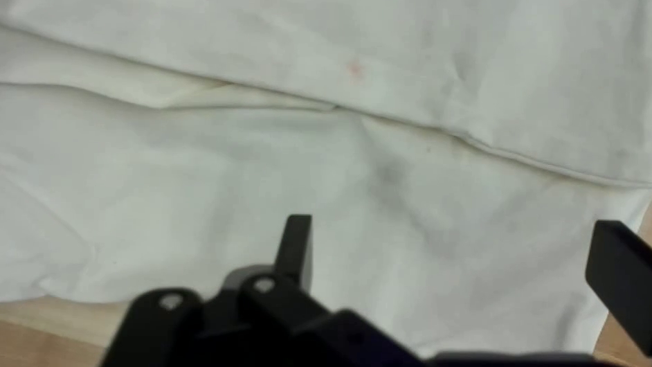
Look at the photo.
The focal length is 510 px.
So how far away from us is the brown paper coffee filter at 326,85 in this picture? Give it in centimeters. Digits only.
not found

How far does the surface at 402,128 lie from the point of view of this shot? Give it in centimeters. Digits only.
24.6

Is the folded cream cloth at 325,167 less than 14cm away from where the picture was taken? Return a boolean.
false

